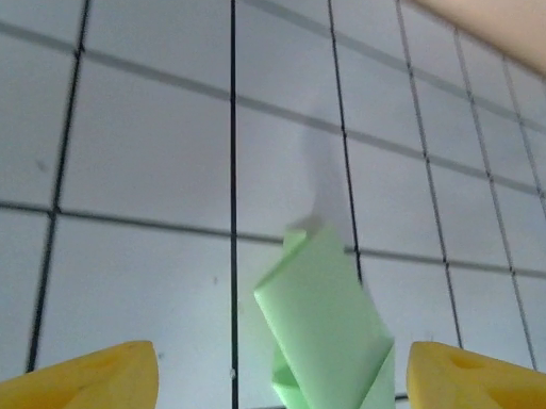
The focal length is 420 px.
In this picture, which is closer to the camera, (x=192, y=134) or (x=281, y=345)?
(x=281, y=345)

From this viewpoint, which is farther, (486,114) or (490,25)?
(490,25)

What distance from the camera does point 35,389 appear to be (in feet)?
0.234

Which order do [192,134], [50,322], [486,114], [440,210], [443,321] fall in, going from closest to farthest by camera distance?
[50,322] < [192,134] < [443,321] < [440,210] < [486,114]

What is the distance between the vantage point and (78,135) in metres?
0.229

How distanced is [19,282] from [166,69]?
155 millimetres

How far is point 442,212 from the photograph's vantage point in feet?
1.236

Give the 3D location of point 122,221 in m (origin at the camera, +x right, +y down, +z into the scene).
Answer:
(-0.081, 0.009, 0.226)

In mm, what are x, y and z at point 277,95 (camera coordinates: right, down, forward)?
(3, -82, 317)

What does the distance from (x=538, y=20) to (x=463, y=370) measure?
2.049 feet

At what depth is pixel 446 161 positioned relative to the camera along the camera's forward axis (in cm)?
40.8

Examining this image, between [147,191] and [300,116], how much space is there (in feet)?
0.453

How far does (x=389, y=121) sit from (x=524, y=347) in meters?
0.238

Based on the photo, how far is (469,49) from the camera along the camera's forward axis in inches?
20.40

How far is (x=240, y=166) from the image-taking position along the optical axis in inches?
10.94

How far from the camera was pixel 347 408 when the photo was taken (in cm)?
25.2

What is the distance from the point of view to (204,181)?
0.261 m
